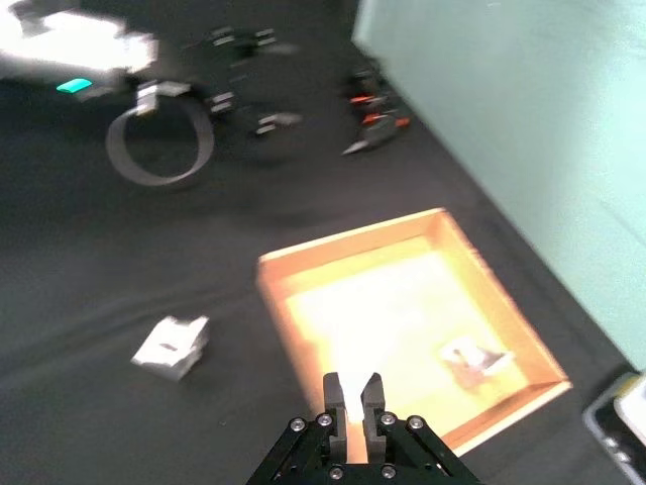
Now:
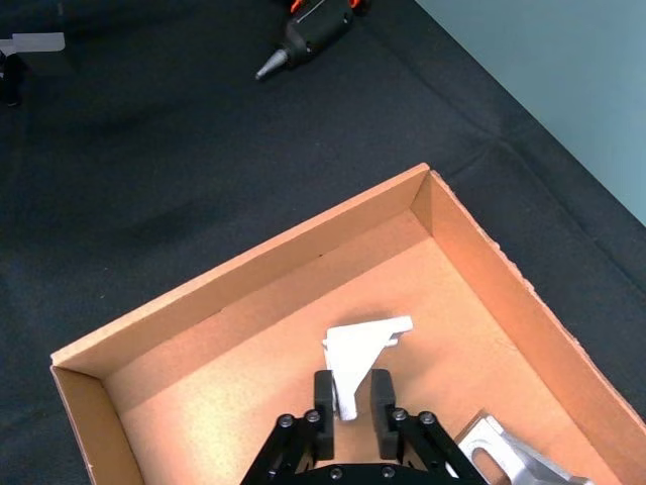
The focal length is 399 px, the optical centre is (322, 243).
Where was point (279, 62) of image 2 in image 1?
[357, 148]
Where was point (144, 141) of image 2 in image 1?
[282, 174]
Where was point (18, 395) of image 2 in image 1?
[219, 283]
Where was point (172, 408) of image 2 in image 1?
[299, 304]
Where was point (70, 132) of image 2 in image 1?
[241, 161]
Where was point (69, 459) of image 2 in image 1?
[246, 317]
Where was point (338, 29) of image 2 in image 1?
[389, 137]
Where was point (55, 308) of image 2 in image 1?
[236, 246]
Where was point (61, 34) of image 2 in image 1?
[294, 116]
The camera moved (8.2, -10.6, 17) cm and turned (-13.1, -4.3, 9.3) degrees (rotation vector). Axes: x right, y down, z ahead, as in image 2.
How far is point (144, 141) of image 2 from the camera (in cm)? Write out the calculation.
In image 1: (282, 174)
Lens distortion: small
Without the rotation = (282, 174) rotated by (13.1, 4.3, -9.3) degrees = (291, 81)
Shift in x = 291 − 144 = 147 px
Pixels from centre = 291 − 322 = -31 px
Depth = (focal length × move right − pixels from centre × move ahead) / shift = (399 × 8.2 − (-31) × 17) / 147 = (3271.8 − (-527)) / 147 = 3798.8 / 147 = 25.8 cm
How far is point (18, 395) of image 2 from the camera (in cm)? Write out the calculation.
In image 1: (219, 283)
Lens distortion: small
Without the rotation = (219, 283) rotated by (13.1, 4.3, -9.3) degrees = (251, 205)
Shift in x = 251 − 18 = 233 px
Pixels from centre = 251 − 322 = -71 px
Depth = (focal length × move right − pixels from centre × move ahead) / shift = (399 × 8.2 − (-71) × 17) / 233 = (3271.8 − (-1207)) / 233 = 4478.8 / 233 = 19.2 cm
